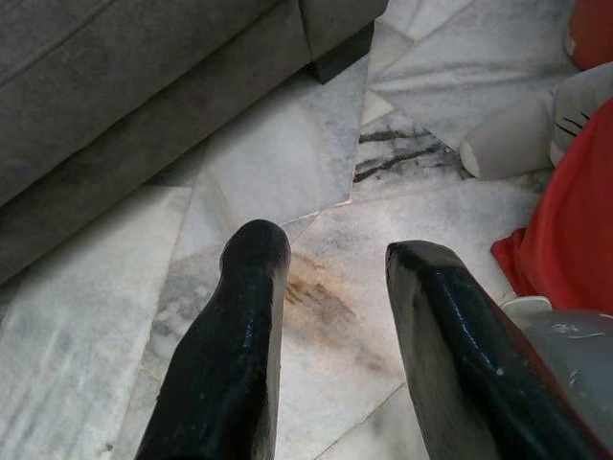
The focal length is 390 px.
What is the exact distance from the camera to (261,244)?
0.086 meters

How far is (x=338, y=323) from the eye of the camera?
22.13 inches

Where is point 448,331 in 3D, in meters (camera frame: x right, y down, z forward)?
(0.023, 0.016, 0.064)

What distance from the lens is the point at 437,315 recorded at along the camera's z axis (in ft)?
0.220

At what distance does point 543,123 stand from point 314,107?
371 mm

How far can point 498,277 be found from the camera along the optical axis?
547 mm

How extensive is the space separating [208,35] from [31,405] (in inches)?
23.83

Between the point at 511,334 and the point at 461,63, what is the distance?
2.466 feet

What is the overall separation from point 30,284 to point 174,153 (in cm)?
35.9

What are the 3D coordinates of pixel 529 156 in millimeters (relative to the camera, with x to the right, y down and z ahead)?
(316, -106, 561)

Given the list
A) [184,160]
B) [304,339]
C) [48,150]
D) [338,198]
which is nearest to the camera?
[48,150]

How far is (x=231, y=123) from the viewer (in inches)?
29.08

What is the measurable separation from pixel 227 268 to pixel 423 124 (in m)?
0.650

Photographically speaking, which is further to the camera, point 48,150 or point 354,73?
point 354,73

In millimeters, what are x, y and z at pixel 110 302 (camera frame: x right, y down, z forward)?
(-329, 119, 642)

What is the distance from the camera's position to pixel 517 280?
1.717 feet

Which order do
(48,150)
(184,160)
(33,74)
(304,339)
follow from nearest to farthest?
(33,74), (48,150), (304,339), (184,160)

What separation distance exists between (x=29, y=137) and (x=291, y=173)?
0.368 m

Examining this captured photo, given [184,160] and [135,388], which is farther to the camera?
[184,160]

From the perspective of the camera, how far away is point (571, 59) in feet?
2.138

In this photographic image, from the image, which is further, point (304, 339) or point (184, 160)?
point (184, 160)

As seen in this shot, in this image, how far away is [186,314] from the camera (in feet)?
1.999

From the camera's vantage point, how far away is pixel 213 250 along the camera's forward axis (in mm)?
642
